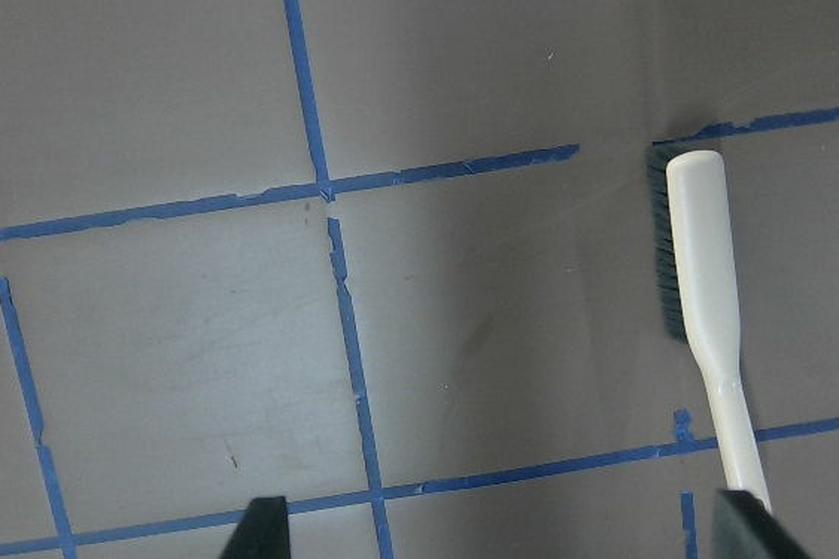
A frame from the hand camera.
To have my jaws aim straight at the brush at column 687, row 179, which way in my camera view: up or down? up
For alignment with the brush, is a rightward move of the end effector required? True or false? true
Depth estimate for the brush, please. roughly 45.9 cm
